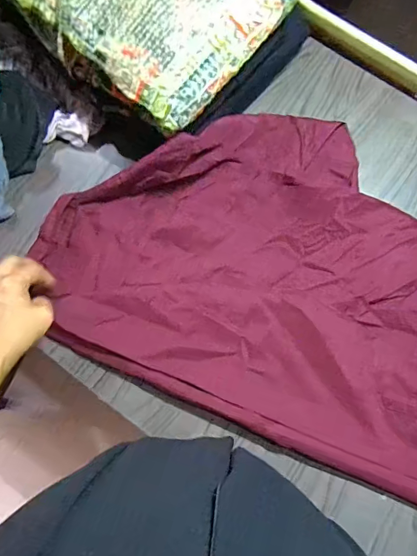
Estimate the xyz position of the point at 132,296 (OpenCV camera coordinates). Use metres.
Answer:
(-0.096, 0.023, 0.536)

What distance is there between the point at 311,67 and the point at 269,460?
55.0 cm

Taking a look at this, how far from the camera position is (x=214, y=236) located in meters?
0.554

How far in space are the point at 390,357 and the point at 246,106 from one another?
39.7cm

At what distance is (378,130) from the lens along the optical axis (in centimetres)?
56.5

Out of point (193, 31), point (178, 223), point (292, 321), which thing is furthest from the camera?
point (178, 223)

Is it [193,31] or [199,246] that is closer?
[193,31]

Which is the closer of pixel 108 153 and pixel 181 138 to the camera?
pixel 181 138

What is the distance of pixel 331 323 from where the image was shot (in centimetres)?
50.6

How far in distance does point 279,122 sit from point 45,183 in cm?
34.2

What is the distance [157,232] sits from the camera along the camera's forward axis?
1.833ft

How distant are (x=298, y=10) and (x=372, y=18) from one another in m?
0.254

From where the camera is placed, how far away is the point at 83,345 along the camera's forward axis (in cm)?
52.9

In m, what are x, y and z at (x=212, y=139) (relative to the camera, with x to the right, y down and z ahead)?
(0.007, -0.182, 0.531)

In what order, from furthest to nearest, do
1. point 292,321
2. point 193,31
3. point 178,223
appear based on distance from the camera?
point 178,223 → point 292,321 → point 193,31

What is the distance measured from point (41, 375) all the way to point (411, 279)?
1165 millimetres

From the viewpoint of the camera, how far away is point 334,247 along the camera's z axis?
51.7cm

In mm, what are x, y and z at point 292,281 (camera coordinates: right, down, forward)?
(111, 4, 522)

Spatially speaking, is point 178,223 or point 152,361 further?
point 178,223

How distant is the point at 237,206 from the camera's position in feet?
1.820

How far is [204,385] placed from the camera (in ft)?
1.656

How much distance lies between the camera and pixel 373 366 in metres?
0.500

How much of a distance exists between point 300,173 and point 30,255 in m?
0.374
